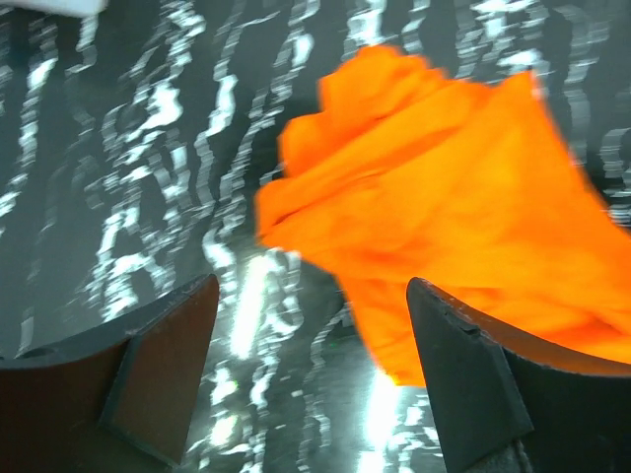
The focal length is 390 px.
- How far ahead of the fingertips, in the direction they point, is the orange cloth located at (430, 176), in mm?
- 107 millimeters.
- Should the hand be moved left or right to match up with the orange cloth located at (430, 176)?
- Right.
